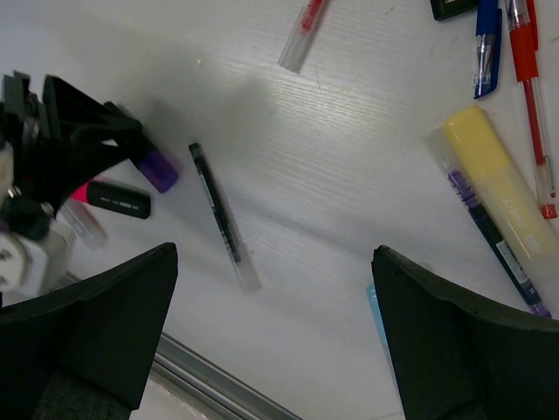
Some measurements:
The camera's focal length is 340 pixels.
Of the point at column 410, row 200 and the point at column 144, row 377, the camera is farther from the point at column 410, row 200.
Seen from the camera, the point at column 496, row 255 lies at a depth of 221 mm.
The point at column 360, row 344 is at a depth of 279 mm.
